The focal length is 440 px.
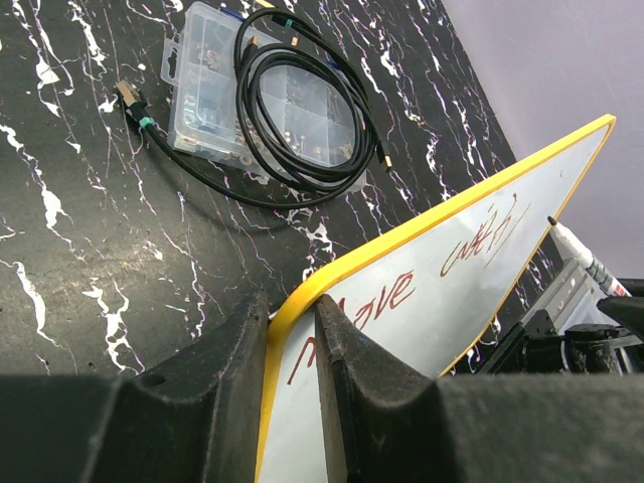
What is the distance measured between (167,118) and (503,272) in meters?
0.313

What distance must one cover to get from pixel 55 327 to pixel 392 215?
37.7 cm

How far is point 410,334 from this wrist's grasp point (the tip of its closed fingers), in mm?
135

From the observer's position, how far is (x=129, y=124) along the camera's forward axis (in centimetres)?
35.5

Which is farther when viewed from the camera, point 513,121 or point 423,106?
point 513,121

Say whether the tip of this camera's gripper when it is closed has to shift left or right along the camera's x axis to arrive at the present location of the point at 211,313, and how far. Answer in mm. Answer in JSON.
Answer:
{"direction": "left", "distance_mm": 80}

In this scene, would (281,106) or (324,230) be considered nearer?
(281,106)

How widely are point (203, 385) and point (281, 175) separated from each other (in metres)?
0.333

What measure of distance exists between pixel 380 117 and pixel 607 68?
387 mm

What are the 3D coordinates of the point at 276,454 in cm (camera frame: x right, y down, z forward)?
(-2.2, 10.1, 20.3)

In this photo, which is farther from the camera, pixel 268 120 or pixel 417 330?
pixel 268 120

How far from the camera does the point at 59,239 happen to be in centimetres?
29.9

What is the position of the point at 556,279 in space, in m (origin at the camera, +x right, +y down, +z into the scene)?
(0.399, 0.064, 0.760)

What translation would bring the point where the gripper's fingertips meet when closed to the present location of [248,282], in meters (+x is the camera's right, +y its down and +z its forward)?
(-0.055, 0.017, 0.237)

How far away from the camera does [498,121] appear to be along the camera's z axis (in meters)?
0.778

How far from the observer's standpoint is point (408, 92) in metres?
0.628

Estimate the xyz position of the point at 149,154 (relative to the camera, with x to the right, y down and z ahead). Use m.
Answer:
(-0.146, -0.074, 0.359)

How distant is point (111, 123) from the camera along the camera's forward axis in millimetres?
345

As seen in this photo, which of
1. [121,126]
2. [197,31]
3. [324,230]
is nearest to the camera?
[121,126]

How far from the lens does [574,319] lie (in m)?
0.747

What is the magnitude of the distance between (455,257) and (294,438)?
125 millimetres

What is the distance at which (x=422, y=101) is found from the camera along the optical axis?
25.37 inches

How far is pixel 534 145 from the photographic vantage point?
2.593 ft

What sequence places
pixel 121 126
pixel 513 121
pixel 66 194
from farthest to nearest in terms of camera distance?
pixel 513 121 > pixel 121 126 > pixel 66 194

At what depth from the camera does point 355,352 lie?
91 mm

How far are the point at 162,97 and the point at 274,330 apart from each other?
12.40 inches

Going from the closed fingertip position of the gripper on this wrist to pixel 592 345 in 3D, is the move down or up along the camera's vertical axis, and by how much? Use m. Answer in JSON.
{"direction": "down", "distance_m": 0.104}
